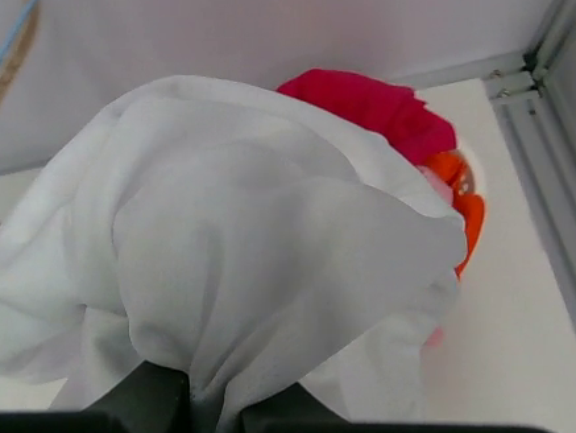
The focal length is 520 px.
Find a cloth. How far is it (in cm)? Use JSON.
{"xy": [388, 110], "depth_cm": 52.4}
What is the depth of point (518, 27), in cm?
60.5
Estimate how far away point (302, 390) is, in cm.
8.8
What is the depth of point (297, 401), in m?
0.081
